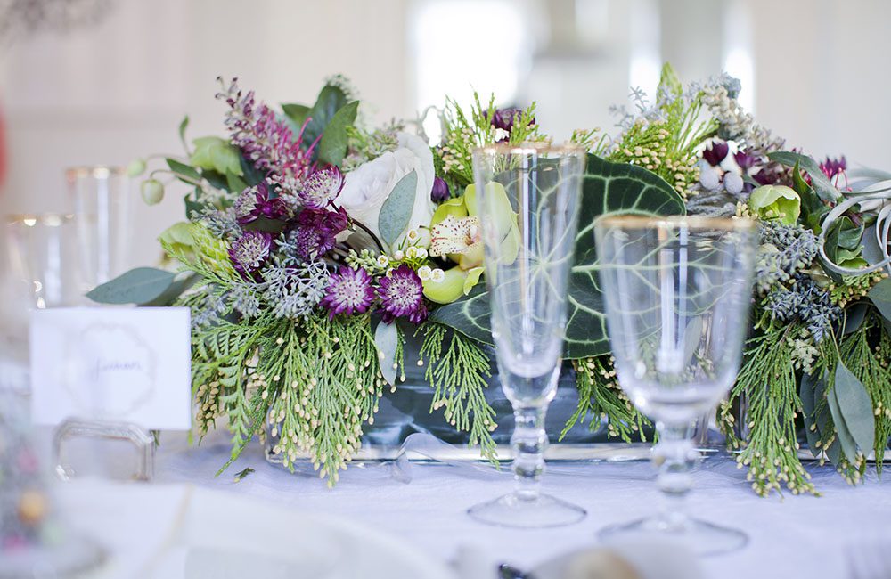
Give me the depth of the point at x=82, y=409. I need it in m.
0.669 metres.

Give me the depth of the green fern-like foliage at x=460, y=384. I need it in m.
0.801 metres.

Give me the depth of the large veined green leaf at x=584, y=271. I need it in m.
0.783 metres.

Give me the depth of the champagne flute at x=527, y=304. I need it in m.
0.694 metres.

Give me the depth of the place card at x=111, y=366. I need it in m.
0.748 metres.

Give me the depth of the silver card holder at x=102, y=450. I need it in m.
0.704 metres.

